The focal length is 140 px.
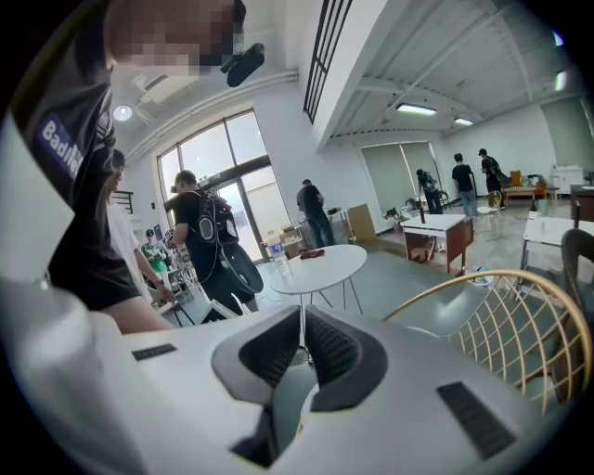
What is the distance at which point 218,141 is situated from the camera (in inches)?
126.47

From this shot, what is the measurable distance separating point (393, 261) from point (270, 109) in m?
4.46

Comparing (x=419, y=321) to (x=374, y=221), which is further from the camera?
(x=374, y=221)

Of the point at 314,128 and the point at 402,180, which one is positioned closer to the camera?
the point at 314,128

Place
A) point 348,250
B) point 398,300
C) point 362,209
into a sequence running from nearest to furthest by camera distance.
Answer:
point 348,250 → point 398,300 → point 362,209

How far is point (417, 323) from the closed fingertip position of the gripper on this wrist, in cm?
118.7

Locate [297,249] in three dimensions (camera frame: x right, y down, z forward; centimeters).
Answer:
(-5.4, 25.9, 275.2)

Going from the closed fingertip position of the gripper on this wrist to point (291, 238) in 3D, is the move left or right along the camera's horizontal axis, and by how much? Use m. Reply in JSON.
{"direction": "left", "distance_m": 0.171}

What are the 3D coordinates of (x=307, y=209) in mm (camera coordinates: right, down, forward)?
(126, -453, 2336)

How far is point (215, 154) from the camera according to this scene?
3255 mm

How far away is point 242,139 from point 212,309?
4.39 m

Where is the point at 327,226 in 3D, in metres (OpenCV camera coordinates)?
(0.466, -0.159, 2.394)

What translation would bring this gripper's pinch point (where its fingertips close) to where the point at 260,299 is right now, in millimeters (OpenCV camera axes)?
(-564, 852, 1762)

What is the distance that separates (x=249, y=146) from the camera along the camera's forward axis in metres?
3.30

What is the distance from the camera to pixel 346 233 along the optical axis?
3239 mm

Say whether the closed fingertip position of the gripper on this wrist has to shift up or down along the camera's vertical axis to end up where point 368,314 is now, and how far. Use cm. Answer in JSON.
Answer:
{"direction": "down", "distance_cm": 61.3}

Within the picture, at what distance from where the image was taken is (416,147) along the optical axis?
3.62 meters

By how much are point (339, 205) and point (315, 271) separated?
3.12m

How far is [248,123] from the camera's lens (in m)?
3.21

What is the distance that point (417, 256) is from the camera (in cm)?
150.2

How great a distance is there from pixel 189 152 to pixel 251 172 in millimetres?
2194

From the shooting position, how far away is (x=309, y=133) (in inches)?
124.33

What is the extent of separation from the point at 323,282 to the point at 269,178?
3538 mm

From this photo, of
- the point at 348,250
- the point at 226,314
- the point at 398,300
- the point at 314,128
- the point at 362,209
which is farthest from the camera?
the point at 362,209

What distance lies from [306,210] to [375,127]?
3.27 m

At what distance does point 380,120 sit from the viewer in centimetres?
261.2
